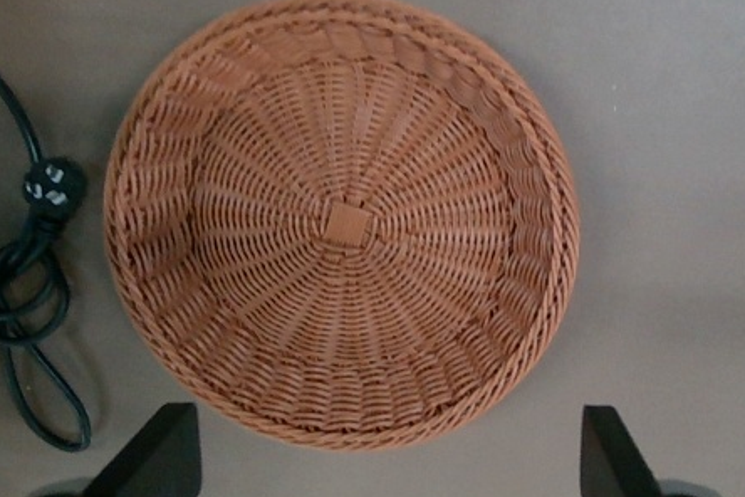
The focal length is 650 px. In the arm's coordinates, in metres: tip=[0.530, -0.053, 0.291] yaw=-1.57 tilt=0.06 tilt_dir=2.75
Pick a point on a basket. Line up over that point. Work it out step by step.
Basket: pixel (341, 207)
Spot straight below the gripper: (431, 193)
Gap right in the image ≈ -0.060 m
Gap up in the image ≈ -0.009 m
Image right, in the arm's axes = (cos(yaw), sin(yaw)) = (cos(-1.57), sin(-1.57)) = (0.001, -1.000)
Image up, in the arm's axes = (-sin(yaw), cos(yaw)) = (1.000, 0.001)
Move = gap right × image right + gap up × image up = -0.060 × (0.001, -1.000) + (-0.009) × (1.000, 0.001) = (-0.009, 0.060) m
New position = tip + move = (0.530, -0.053) + (-0.009, 0.060) = (0.521, 0.007) m
Distance to move = √((-0.009)² + 0.060²) = 0.061 m
Lined up before moving (within 0.02 m)? 0.061 ≥ 0.02, so no
